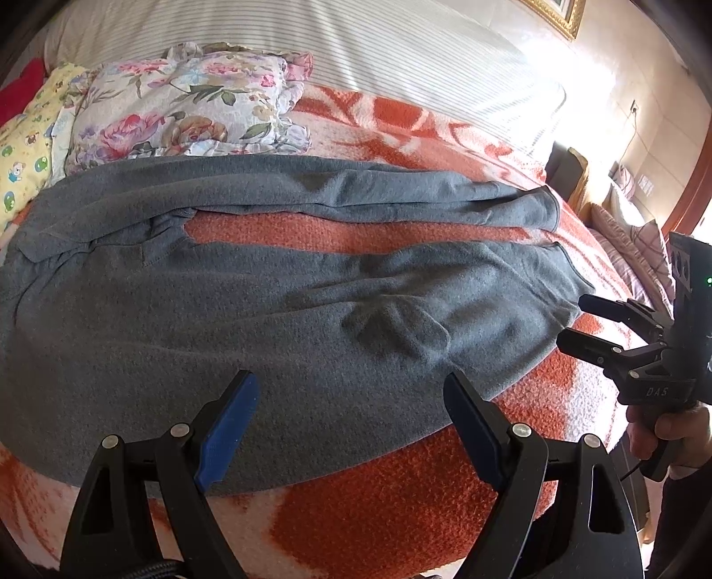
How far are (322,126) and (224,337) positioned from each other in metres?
0.424

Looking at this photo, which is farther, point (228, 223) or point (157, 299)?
point (228, 223)

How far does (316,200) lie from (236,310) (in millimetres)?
140

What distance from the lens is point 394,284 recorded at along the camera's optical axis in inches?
9.65

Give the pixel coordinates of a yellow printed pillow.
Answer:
[22, 152]

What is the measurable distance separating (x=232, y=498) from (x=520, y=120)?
94.7 cm

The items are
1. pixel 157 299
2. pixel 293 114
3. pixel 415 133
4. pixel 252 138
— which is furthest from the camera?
pixel 415 133

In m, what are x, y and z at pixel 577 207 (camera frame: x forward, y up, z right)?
(0.844, 0.404, 0.991)

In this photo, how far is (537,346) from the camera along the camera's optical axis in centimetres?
22.9

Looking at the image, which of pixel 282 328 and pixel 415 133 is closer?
pixel 282 328

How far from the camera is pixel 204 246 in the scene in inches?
8.78

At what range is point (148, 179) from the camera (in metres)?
0.236

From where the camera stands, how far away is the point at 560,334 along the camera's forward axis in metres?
0.151

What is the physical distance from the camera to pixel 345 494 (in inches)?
6.07

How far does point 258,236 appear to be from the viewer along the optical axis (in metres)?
0.256

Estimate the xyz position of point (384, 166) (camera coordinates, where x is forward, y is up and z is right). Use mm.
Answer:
(308, 164, 42)

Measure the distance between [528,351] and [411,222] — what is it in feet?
0.651

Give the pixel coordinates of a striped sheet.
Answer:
(401, 54)

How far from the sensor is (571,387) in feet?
0.723
